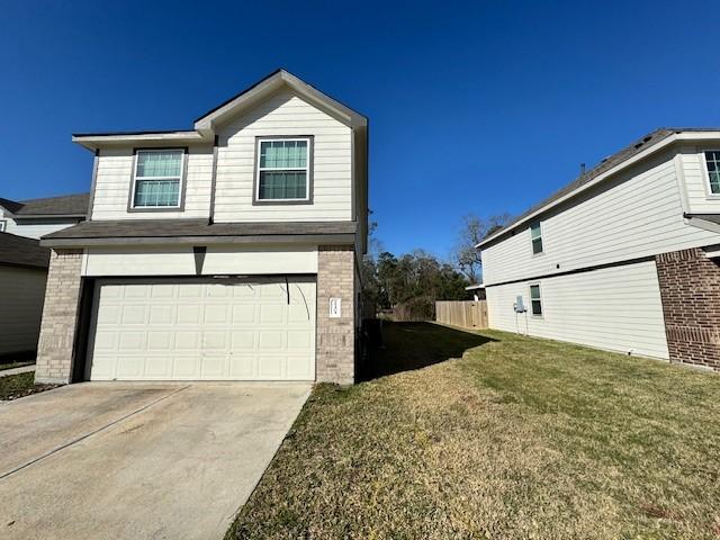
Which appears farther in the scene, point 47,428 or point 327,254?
point 327,254

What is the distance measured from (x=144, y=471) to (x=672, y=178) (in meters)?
12.4

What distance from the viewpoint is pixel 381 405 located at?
5.23 m

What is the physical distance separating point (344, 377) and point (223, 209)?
16.3ft

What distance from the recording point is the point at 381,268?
36.2m

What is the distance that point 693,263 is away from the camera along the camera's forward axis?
25.1 feet

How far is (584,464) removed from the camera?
3.37 metres

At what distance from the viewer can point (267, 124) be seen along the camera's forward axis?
7961mm

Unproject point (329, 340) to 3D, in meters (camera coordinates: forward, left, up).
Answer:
(6.61, 0.66, -1.49)

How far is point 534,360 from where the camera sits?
29.5 ft

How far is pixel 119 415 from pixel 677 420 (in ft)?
27.7

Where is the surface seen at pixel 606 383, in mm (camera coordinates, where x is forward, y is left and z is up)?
(6594, -5230, -2395)

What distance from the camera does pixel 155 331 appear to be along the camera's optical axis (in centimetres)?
691

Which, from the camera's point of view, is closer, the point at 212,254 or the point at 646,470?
the point at 646,470

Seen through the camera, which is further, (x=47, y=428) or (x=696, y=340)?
(x=696, y=340)

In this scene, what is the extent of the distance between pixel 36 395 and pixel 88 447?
3510 millimetres

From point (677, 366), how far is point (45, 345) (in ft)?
49.1

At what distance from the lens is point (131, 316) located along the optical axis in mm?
7004

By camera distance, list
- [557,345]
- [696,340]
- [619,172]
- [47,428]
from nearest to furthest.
[47,428] < [696,340] < [619,172] < [557,345]

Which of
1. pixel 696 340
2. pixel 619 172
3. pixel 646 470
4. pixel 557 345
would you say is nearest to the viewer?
pixel 646 470

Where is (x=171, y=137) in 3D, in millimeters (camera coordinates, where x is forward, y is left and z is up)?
(7832, 4740, 3325)

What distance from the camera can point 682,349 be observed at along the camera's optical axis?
7.93 meters

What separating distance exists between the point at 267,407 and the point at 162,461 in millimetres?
1843
